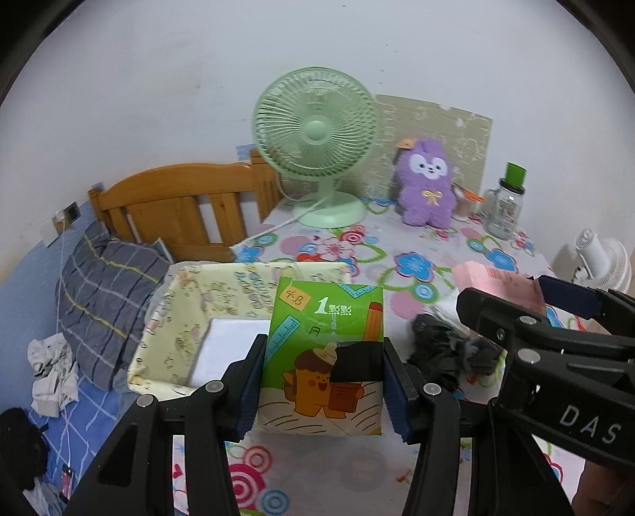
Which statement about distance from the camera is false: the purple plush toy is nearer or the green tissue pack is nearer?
The purple plush toy is nearer.
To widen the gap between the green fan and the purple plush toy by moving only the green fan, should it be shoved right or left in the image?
Left.
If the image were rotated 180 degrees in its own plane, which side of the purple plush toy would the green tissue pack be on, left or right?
Right.
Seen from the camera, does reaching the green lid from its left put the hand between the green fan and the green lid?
Yes.
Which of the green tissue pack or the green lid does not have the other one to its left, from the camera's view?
The green tissue pack.
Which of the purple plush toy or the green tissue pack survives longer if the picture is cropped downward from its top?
The green tissue pack.
